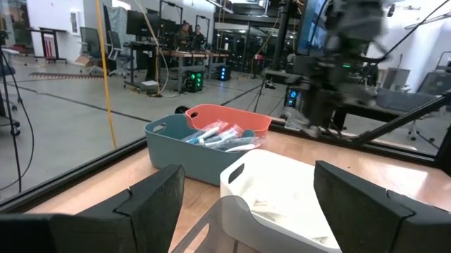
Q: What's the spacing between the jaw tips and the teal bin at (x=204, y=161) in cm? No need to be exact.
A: 29 centimeters.
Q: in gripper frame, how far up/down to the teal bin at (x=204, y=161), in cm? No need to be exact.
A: Down: 13 centimeters.
